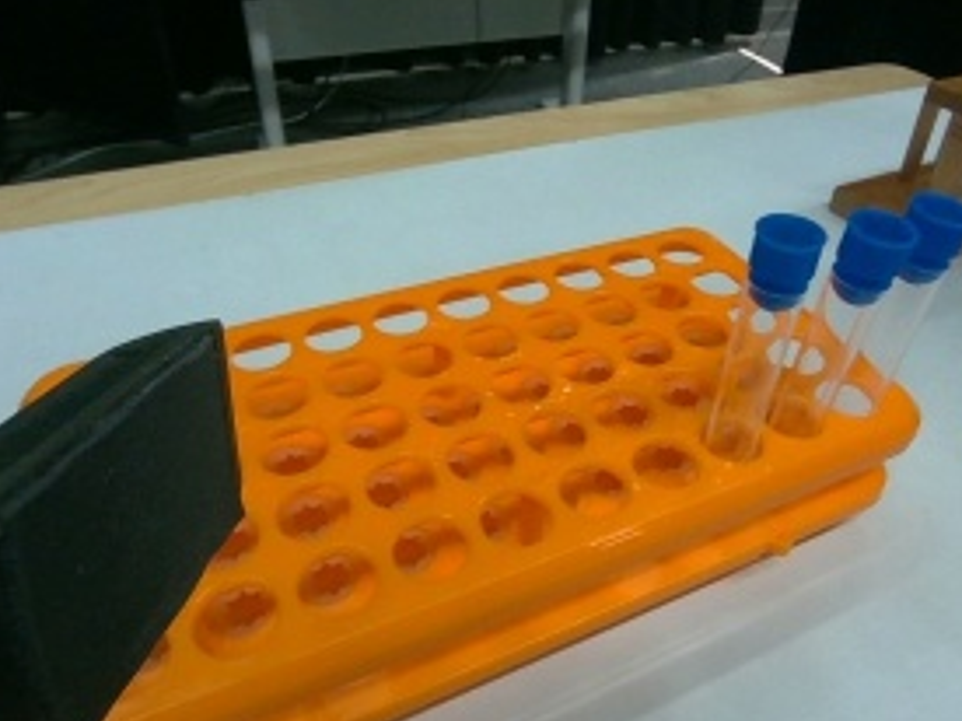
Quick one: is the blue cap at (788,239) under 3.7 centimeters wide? Yes.
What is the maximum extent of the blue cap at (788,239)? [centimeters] 2.3 centimeters.
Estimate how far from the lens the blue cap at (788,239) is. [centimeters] 17.5 centimeters.
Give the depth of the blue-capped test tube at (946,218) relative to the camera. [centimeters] 18.6 centimeters.
